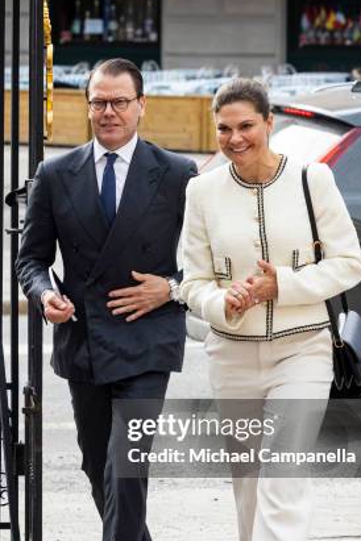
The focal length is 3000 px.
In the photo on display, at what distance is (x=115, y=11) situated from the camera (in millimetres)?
56424

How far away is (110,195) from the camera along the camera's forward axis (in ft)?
31.8

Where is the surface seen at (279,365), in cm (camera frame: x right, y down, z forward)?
(30, 29, 912)

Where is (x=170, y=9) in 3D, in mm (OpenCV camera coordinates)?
(-183, -4823, 55608)

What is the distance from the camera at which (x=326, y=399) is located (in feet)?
30.1

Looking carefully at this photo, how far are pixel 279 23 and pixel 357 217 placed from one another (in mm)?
39802

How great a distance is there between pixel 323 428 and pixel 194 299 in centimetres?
707

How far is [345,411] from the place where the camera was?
1686 cm

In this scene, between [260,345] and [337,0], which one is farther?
[337,0]

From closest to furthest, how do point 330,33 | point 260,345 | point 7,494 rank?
point 260,345 < point 7,494 < point 330,33

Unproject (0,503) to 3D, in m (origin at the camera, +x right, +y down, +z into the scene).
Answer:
(-0.67, 0.87, 11.26)

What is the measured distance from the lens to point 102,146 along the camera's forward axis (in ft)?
31.9

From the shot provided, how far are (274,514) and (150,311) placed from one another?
0.96 meters

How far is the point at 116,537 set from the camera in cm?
936

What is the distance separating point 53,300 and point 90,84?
2.31 feet

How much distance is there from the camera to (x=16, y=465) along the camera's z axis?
36.0 ft

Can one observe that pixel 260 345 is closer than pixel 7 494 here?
Yes

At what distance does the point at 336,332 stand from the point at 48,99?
179 centimetres

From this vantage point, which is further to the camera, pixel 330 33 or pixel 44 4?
pixel 330 33

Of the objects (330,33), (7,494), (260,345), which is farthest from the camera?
(330,33)

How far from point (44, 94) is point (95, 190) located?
42.4 inches

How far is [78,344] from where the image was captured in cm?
964

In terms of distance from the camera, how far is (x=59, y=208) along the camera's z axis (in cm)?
970
